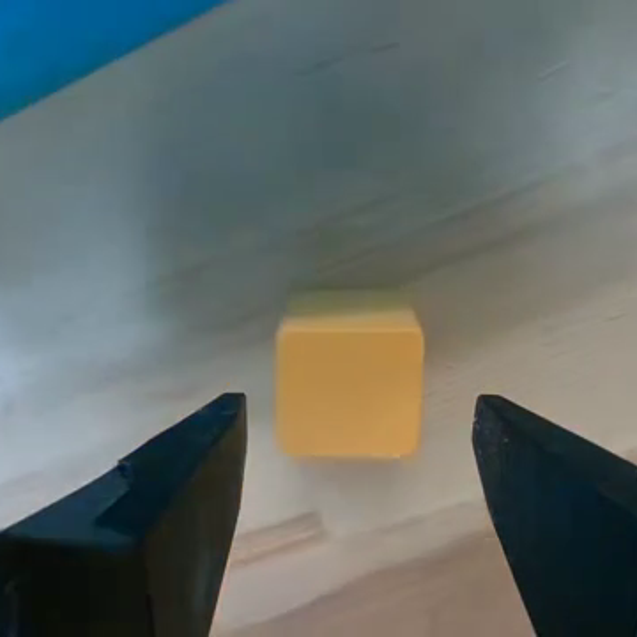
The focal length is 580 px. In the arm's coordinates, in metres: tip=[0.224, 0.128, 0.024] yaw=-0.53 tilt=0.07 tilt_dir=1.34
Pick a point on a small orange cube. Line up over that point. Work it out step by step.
Small orange cube: pixel (351, 379)
Spot straight below the gripper: (369, 403)
Offset right in the image ~ -0.003 m
Offset up in the image ~ 0.005 m
Image right, in the arm's axes = (cos(yaw), sin(yaw)) = (cos(-0.53), sin(-0.53)) = (0.863, -0.506)
Image up, in the arm's axes = (-sin(yaw), cos(yaw)) = (0.506, 0.863)
Move = offset right * image right + offset up * image up = -0.003 * (0.863, -0.506) + 0.005 * (0.506, 0.863) = (0.000, 0.006) m
Target = tip + move = (0.224, 0.128) + (0.000, 0.006) = (0.224, 0.134) m
Length of the move = sqrt(0.000**2 + 0.006**2) = 0.006 m
Lined up to begin with (within 0.02 m)? 0.006 < 0.02, so yes
